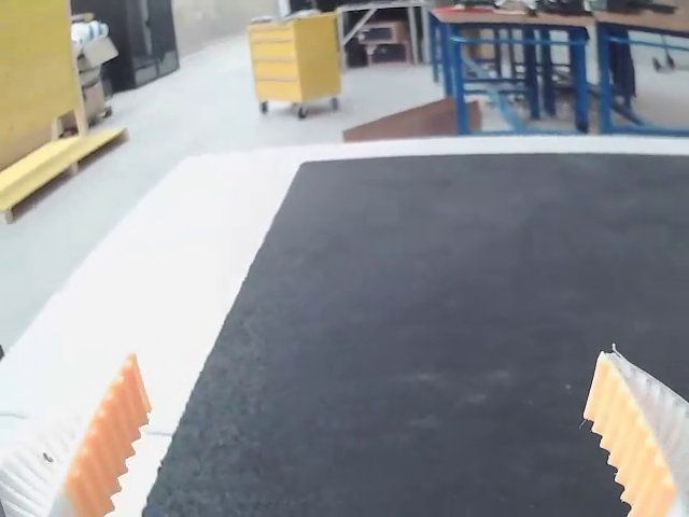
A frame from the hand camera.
Query: If I drew a straight line from the spot at pixel (535, 470) to the spot at pixel (411, 436), how long would it be (m)?
Result: It's about 0.089 meters.
Query: Compared to the spot at pixel (411, 436), how much farther from the lens is the white table margin at (162, 323) (m)?
Result: It's 0.178 meters deeper.
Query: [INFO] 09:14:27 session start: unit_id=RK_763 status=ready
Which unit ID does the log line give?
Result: RK_763
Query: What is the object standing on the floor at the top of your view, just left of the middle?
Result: It is a yellow cabinet with drawers, on wheels.
Query: What distance separates the white table margin at (162, 323) from the spot at pixel (554, 396) (m)?
Result: approx 0.381 meters
Query: Report the depth value at the spot at pixel (535, 470). Report lengths in m.
Result: 0.346 meters.
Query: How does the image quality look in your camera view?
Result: The picture is bright but soft and hazy, with the background washed out and blurry.
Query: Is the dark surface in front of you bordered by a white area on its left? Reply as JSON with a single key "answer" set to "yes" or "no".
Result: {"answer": "yes"}
